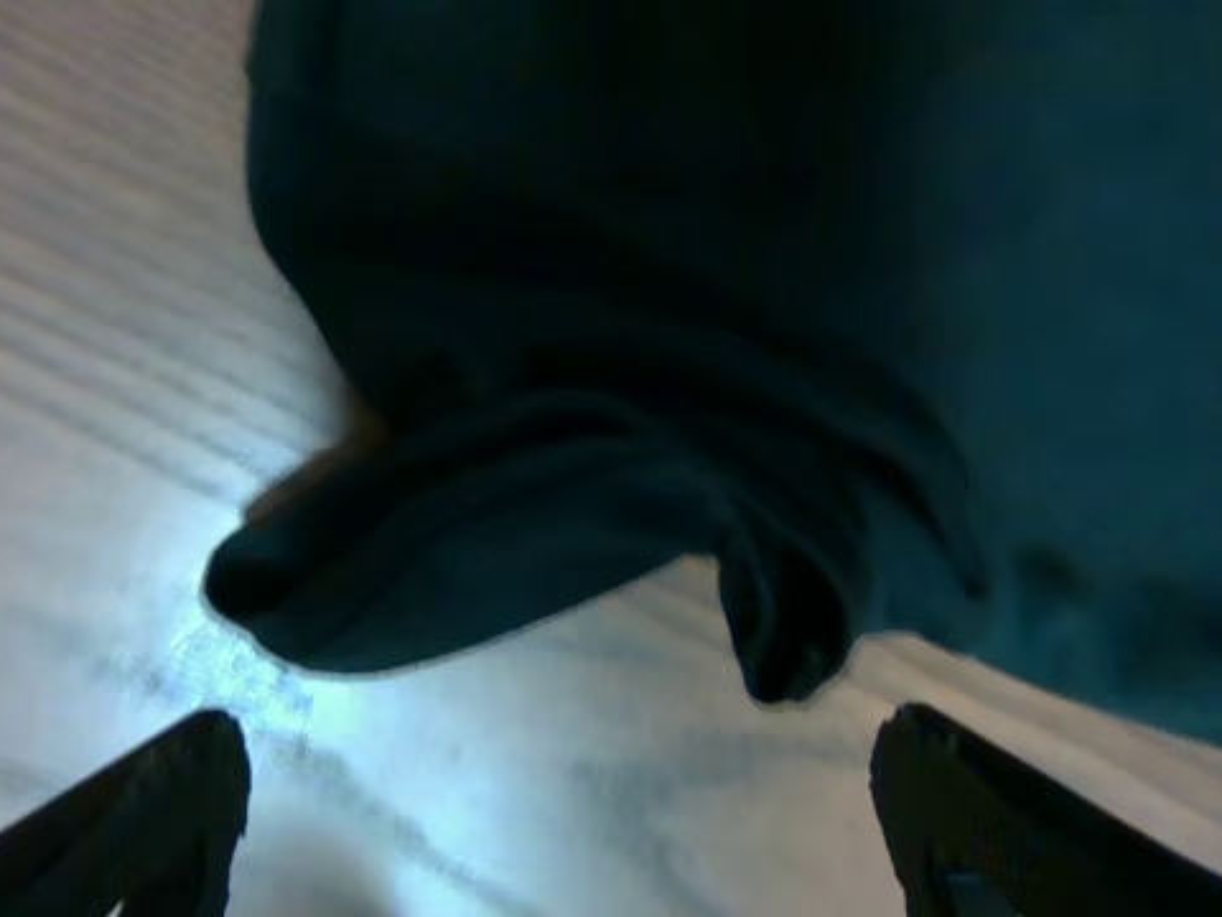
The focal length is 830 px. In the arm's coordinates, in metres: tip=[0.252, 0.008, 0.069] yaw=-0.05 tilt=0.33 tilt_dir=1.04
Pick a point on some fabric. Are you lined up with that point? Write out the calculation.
Fabric: at (742, 263)
Spot straight below the gripper: (502, 570)
Offset right in the picture ≈ 0.050 m
Offset up in the picture ≈ 0.062 m
Picture right, in the arm's axes = (cos(yaw), sin(yaw)) = (cos(-0.05), sin(-0.05)) = (0.999, -0.050)
Picture up, in the arm's axes = (-sin(yaw), cos(yaw)) = (0.050, 0.999)
Move = offset right · picture right + offset up · picture up = 0.050 · (0.999, -0.050) + 0.062 · (0.050, 0.999) = (0.053, 0.059) m
New position = tip + move = (0.252, 0.008) + (0.053, 0.059) = (0.305, 0.067) m
Length of the move = √(0.053² + 0.059²) = 0.079 m
Lined up (within 0.02 m)? 0.079 ≥ 0.02, so no
